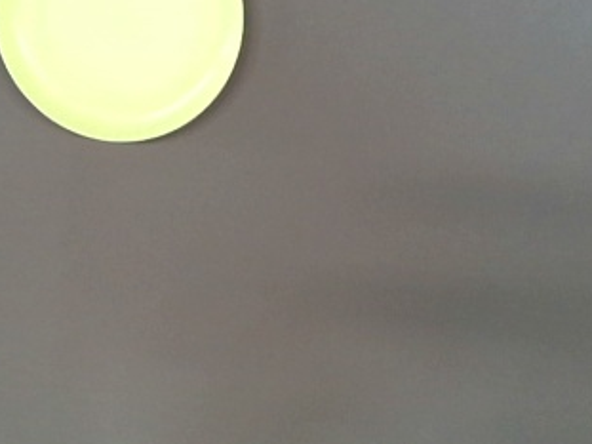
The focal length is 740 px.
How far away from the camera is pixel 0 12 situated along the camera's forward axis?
51.9 cm

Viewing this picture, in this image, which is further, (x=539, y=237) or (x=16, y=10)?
(x=539, y=237)

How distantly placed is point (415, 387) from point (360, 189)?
0.19m

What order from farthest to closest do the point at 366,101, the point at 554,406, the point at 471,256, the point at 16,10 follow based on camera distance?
1. the point at 554,406
2. the point at 471,256
3. the point at 366,101
4. the point at 16,10

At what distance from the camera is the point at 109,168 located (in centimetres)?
57.9

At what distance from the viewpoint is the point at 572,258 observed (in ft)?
2.09

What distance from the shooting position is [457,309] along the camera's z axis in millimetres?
644

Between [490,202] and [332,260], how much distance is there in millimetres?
135

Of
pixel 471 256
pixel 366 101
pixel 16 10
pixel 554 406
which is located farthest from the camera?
pixel 554 406

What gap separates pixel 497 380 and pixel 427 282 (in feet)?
0.37

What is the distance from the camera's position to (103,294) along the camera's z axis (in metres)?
0.61

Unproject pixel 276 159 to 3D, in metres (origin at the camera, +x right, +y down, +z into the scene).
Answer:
(-0.016, -0.050, 0.589)

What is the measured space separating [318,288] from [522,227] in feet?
0.57

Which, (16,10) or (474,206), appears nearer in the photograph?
(16,10)

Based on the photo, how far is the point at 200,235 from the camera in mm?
603

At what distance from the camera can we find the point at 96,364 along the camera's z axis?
0.63 metres

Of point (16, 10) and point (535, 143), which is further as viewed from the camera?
point (535, 143)

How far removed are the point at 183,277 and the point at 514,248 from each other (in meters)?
0.27

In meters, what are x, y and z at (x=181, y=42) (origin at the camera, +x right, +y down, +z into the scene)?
(-0.087, -0.136, 0.550)

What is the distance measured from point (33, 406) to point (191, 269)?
0.640 feet

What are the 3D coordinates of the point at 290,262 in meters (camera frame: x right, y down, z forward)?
(-0.006, 0.033, 0.617)

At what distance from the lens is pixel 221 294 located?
62.1 cm

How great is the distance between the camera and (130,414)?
649 mm
